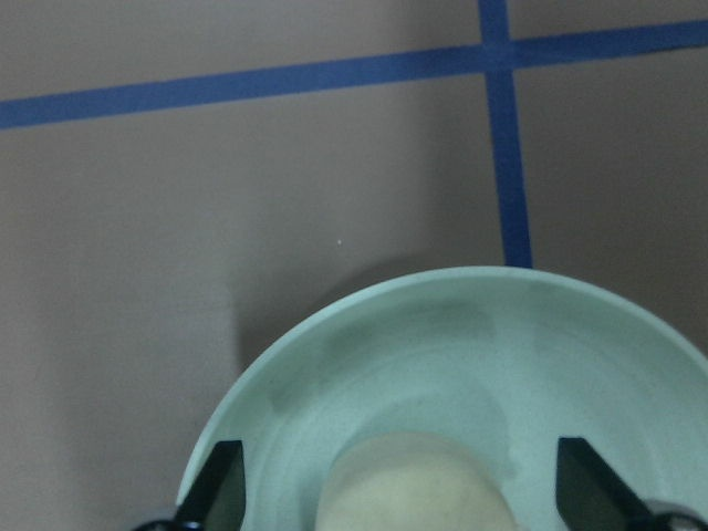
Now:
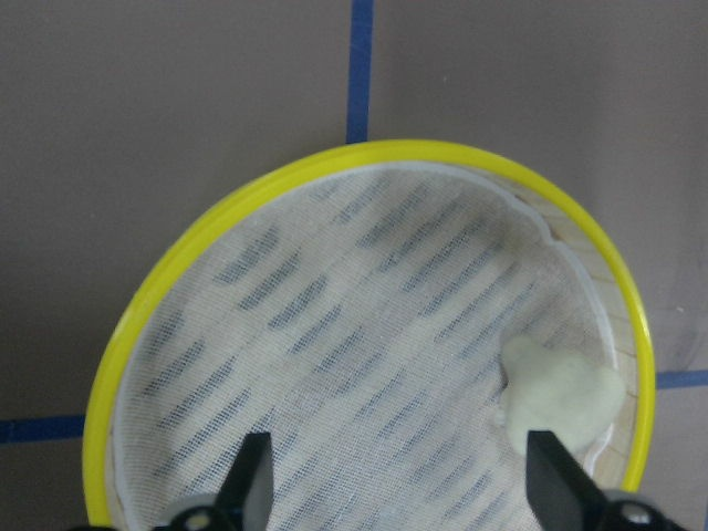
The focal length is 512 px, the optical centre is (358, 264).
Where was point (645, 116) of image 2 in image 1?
out of view
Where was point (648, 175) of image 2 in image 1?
out of view
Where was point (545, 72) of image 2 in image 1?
out of view
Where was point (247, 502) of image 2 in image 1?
on the gripper
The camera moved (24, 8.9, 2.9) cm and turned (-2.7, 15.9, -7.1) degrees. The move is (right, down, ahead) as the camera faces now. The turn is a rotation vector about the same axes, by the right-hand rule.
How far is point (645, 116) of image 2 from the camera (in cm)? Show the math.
In image 1: out of view, so can't triangulate
Depth ≈ 26.9 cm
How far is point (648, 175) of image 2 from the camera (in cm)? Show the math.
In image 1: out of view, so can't triangulate
Depth ≈ 27.4 cm
